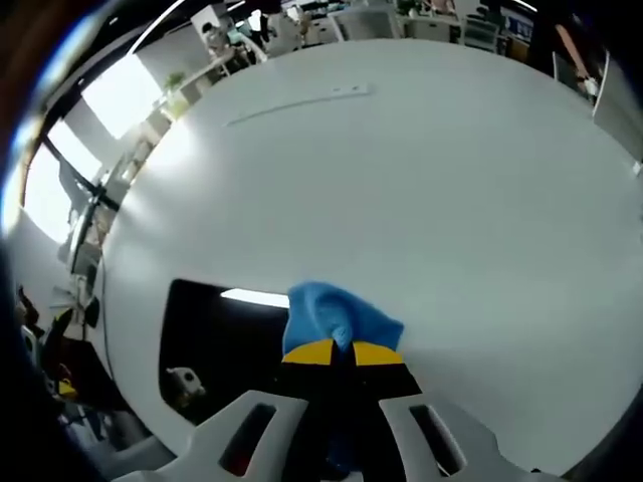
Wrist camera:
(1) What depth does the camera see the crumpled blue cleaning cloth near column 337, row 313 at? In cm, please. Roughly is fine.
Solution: Its depth is about 12 centimetres.
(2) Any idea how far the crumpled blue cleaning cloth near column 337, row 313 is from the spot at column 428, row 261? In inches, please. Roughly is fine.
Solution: I'd say 3 inches.
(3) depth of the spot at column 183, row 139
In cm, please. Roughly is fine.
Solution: Around 42 centimetres.
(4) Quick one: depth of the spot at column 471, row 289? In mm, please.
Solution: The spot at column 471, row 289 sits about 136 millimetres away.
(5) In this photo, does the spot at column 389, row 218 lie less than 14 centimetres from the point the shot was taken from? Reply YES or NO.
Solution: NO
